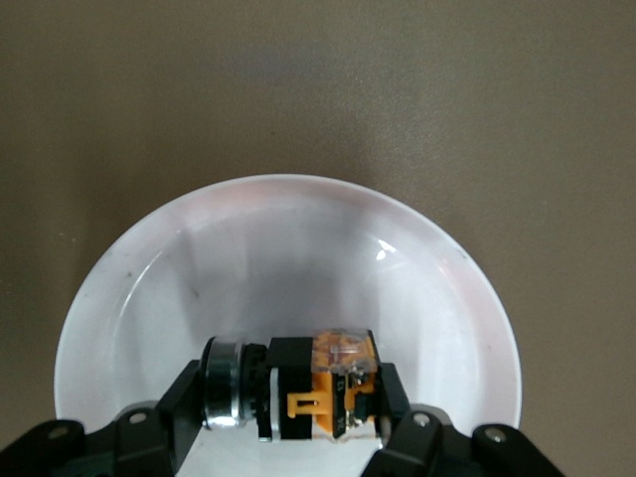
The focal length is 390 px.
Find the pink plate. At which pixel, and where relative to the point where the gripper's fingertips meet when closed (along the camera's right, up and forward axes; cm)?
(289,269), offset (-0.2, 4.8, -0.5)

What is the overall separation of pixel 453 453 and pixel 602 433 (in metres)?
0.127

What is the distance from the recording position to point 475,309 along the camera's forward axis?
0.516 feet

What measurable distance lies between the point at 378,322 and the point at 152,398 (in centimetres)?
10.4

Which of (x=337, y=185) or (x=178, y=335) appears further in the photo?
(x=178, y=335)

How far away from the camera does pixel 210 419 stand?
0.449 ft

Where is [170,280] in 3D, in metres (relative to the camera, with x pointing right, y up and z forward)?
(-0.061, -0.017, 0.157)

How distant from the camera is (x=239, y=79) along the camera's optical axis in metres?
0.151

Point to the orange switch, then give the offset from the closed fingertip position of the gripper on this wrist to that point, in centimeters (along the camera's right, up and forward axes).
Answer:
(316, 398), offset (0.9, 0.5, -3.1)

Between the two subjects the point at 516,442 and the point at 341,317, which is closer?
the point at 516,442

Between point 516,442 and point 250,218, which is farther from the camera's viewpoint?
point 250,218

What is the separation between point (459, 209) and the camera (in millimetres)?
161

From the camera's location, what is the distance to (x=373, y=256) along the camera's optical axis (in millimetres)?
156

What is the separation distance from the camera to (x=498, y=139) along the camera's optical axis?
0.511 feet

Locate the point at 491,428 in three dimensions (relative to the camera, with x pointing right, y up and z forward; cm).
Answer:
(4.7, -5.2, 10.5)

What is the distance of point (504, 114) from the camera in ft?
0.506

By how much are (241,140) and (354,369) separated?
9.8cm

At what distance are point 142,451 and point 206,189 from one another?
85 millimetres

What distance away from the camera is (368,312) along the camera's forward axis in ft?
0.531
